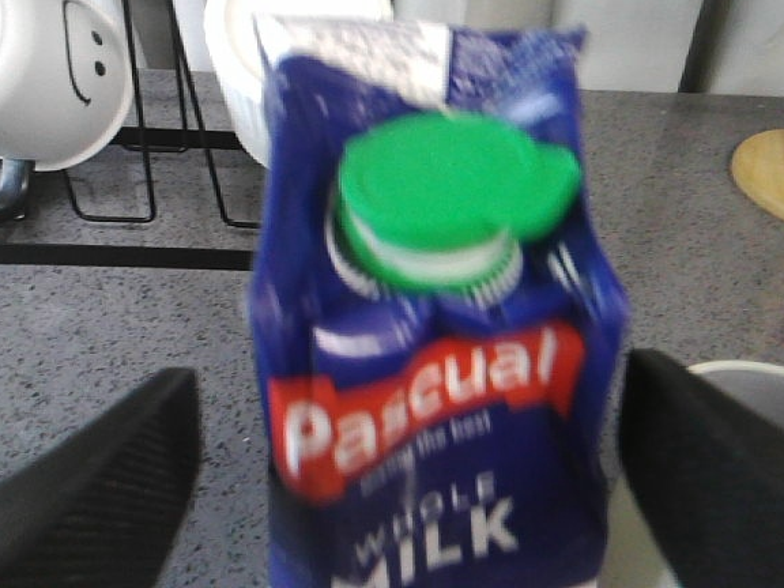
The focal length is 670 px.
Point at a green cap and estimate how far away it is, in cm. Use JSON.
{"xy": [444, 192], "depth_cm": 9.0}
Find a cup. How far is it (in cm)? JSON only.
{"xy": [63, 94], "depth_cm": 27.5}
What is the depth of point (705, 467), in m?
0.082
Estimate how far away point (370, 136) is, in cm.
9.9
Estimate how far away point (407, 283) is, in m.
0.089
